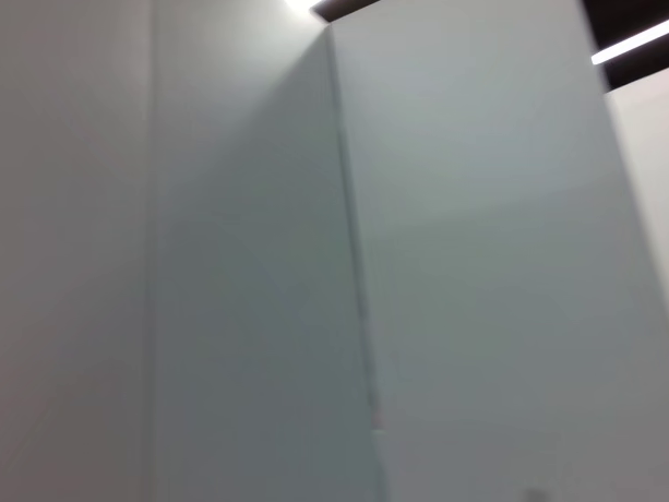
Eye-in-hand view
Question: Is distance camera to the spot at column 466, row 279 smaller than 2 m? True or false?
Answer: true

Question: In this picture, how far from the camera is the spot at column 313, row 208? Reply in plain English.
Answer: Depth: 1.060 m.

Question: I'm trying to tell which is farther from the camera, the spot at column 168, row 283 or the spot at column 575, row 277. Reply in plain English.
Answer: That would be the spot at column 575, row 277.

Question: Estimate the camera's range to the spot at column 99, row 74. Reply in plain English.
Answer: Around 0.739 m.

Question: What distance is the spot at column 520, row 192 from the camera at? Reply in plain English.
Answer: It's about 0.997 m away.

